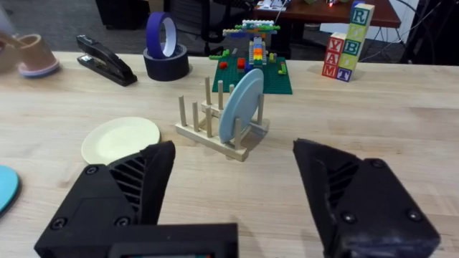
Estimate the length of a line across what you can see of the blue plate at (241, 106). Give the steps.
Actual span ≈ 11.0 cm
Edges: (223, 141), (259, 69)
Span in the image = √((259 - 223)² + (141 - 69)²) = 80 px
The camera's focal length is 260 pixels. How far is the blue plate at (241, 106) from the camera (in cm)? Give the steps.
Distance from the camera = focal length × actual span / span in the image = 260 × 11.0 / 80 = 35.8 cm
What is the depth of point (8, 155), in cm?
39.4
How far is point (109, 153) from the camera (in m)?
0.39
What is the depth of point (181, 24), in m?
1.97
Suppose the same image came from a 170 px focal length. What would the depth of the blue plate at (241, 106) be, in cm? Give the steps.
Distance from the camera = focal length × actual span / span in the image = 170 × 11.0 / 80 = 23.4 cm
